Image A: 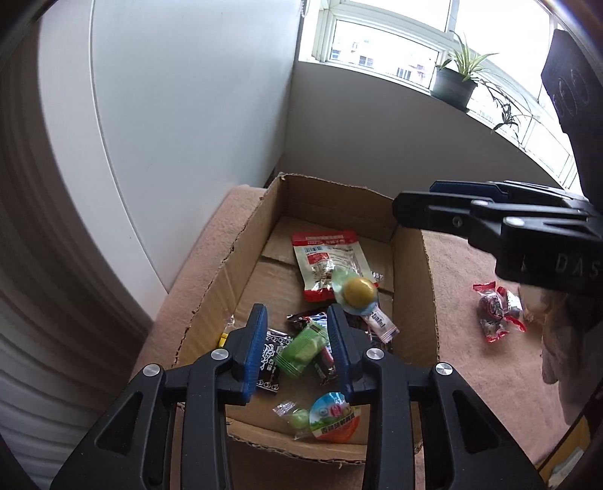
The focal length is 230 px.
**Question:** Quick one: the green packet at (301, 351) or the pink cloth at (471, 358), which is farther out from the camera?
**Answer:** pink cloth

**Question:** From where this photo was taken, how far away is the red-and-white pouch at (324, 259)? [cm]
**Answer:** 22.7

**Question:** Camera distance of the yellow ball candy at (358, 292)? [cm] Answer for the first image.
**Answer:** 17.9

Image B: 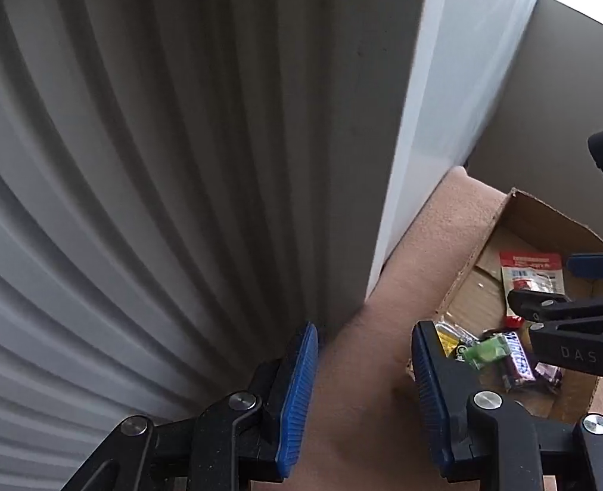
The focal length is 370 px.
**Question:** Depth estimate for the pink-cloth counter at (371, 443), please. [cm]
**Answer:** 28.0

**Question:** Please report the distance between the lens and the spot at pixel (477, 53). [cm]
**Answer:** 27.9

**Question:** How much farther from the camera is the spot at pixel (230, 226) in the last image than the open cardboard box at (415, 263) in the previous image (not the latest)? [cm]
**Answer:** 13.1

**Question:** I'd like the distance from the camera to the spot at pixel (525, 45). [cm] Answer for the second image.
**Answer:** 56.8

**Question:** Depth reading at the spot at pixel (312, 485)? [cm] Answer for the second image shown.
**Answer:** 26.6

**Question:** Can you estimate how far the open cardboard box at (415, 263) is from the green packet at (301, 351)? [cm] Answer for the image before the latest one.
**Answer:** 14.0

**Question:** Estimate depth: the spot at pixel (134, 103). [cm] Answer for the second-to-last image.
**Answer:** 10.4

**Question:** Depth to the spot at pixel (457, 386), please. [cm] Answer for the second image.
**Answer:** 7.2

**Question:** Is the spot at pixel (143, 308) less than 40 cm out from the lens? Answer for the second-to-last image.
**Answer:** Yes

